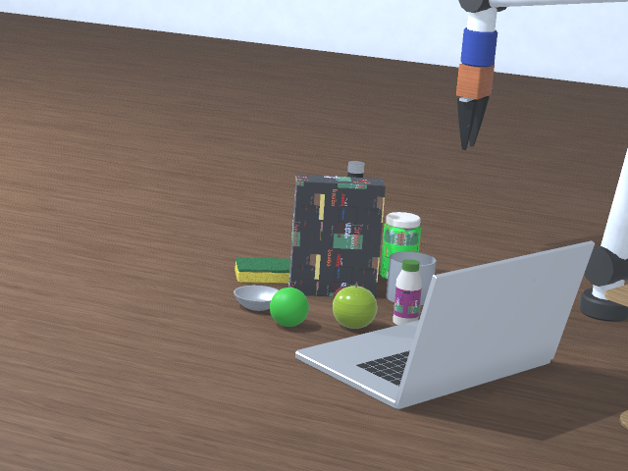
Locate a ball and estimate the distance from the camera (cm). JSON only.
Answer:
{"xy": [288, 307], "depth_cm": 216.2}

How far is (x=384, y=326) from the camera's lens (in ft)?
7.328

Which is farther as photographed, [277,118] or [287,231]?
[277,118]

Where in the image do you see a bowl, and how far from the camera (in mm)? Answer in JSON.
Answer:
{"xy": [255, 296], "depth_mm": 2310}

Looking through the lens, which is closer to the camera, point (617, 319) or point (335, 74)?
point (617, 319)

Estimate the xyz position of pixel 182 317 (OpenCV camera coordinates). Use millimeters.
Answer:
(-225, 140, 2208)

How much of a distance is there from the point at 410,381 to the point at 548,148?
2.016 metres

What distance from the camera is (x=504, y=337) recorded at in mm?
1986

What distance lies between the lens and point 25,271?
2.387 meters

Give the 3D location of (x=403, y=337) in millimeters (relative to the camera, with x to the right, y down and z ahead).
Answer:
(150, 169, 2155)

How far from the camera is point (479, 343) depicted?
1.949 m

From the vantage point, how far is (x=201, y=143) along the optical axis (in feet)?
11.544

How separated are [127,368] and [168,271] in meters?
0.485

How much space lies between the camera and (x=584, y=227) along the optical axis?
2952 mm

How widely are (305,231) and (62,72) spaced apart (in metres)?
2.357

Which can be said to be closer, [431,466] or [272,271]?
[431,466]

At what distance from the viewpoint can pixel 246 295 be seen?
2.304 m

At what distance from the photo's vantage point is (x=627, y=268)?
232.6 centimetres

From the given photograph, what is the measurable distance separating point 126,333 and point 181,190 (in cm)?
94.0
